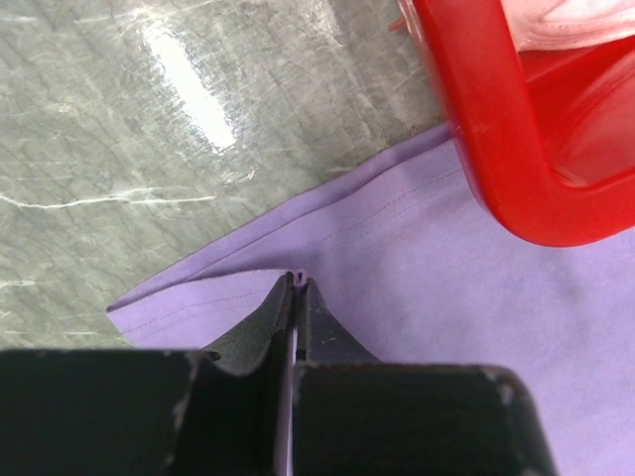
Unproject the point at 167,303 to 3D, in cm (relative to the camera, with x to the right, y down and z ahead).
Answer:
(-7.0, 3.0, 18.3)

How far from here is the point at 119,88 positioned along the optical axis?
0.146m

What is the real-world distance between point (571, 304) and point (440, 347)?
64mm

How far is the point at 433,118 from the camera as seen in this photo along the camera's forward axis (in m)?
0.149

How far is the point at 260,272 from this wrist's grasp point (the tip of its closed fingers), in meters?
0.032

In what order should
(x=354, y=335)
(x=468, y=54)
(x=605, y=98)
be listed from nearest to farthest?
(x=468, y=54)
(x=605, y=98)
(x=354, y=335)

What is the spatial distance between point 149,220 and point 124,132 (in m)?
0.037

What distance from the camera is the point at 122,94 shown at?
147 mm

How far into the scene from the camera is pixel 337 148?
154 millimetres

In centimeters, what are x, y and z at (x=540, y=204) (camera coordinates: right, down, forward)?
(4.7, -0.7, 8.0)

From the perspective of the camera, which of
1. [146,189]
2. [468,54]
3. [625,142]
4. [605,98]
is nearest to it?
[468,54]

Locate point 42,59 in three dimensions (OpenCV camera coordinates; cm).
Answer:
(-10.2, -6.7, 14.2)

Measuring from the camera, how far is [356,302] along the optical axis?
0.180m

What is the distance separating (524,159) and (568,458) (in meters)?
0.230

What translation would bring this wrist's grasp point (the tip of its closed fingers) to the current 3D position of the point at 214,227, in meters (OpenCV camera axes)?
(-0.038, -0.023, 0.019)

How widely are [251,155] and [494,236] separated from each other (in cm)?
10.9

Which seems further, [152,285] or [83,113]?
[152,285]

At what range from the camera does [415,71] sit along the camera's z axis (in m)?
0.142

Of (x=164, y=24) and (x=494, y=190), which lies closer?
(x=494, y=190)

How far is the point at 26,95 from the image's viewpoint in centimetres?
14.7

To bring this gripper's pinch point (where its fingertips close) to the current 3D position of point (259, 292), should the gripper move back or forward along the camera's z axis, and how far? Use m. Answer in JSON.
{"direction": "forward", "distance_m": 0.029}

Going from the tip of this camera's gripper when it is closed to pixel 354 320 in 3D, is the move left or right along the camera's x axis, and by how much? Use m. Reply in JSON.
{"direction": "right", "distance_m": 0.024}

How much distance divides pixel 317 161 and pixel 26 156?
0.389 ft

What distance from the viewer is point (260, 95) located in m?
0.146

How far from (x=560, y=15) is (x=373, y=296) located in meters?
0.122

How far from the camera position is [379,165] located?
155 millimetres

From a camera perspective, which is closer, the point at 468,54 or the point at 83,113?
the point at 468,54
